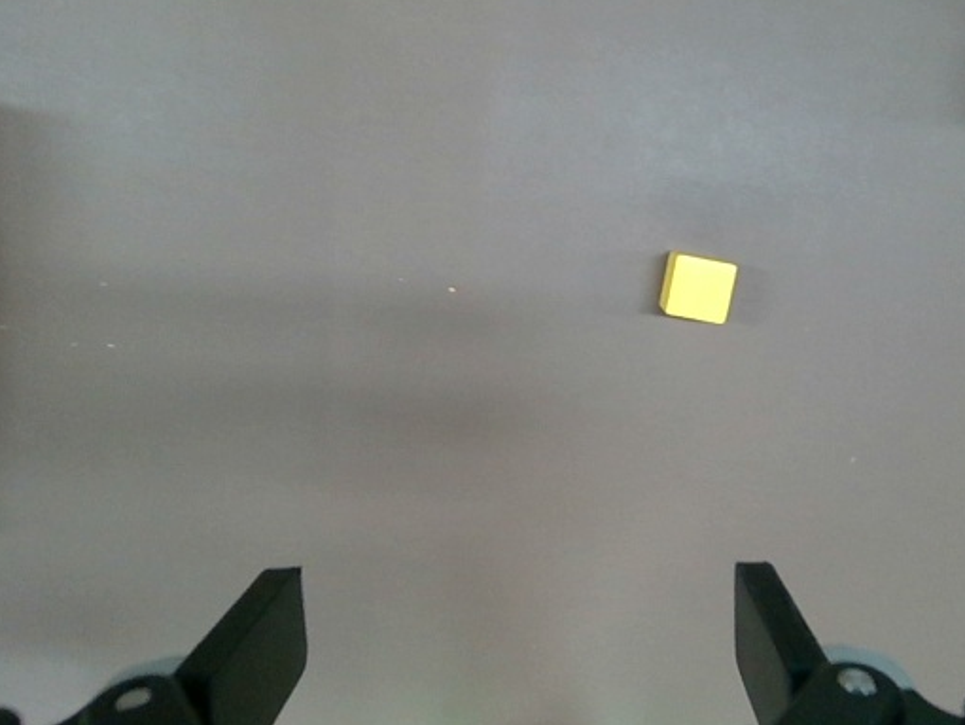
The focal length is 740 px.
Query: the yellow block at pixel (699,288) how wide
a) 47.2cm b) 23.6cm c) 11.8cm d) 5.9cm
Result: d
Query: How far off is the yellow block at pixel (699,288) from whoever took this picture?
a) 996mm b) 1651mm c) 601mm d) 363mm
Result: c
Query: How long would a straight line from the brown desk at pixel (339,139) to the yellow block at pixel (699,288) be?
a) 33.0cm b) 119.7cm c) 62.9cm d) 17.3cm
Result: a
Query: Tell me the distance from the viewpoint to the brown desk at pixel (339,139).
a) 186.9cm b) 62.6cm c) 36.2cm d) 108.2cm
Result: b
